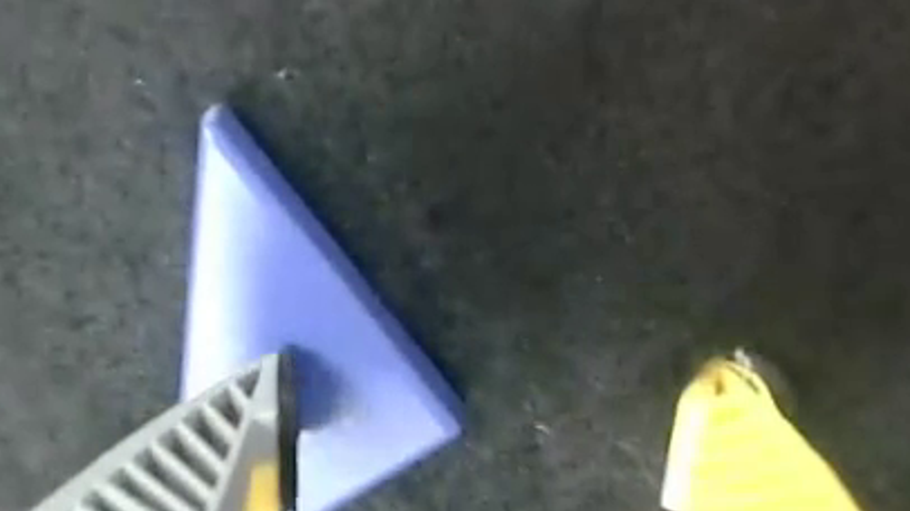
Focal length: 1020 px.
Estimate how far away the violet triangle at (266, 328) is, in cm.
12.4
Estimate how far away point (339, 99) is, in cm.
11.5
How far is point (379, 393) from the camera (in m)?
0.121
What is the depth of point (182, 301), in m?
0.126
